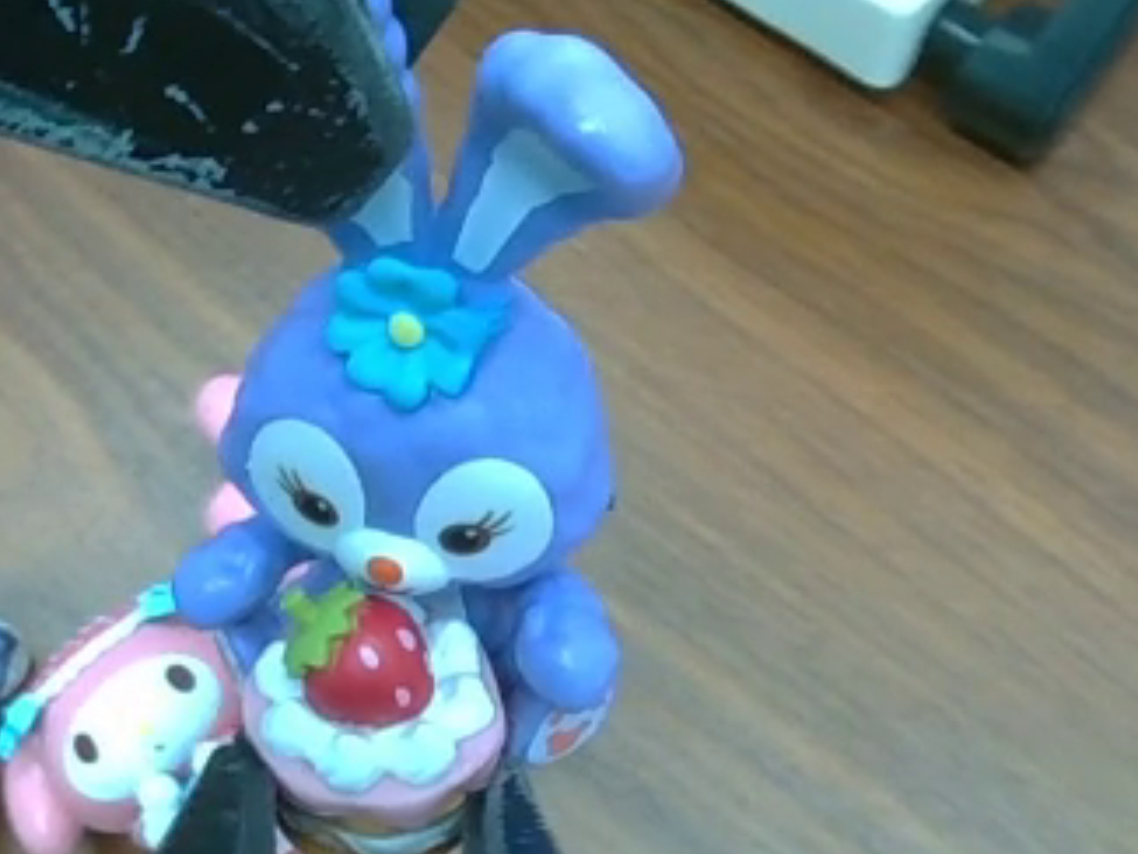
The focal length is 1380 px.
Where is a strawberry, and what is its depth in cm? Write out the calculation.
Position in the image: (362, 666)
Opposite edges: (355, 585), (363, 724)
Size in pixels = √((363 − 355)² + (724 − 585)²) = 139 px
Physical size ≈ 1.3 cm
Depth = focal length × physical size ÷ size in pixels = 1380 × 1.3 ÷ 139 = 12.9 cm
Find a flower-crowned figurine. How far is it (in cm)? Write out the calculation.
Position in the image: (414, 453)
Opposite edges: (225, 421), (611, 470)
Size in pixels = √((611 − 225)² + (470 − 421)²) = 389 px
Physical size ≈ 3.5 cm
Depth = focal length × physical size ÷ size in pixels = 1380 × 3.5 ÷ 389 = 12.4 cm
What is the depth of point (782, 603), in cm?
26.4
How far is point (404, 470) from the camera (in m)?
0.117
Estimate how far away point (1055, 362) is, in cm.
27.5
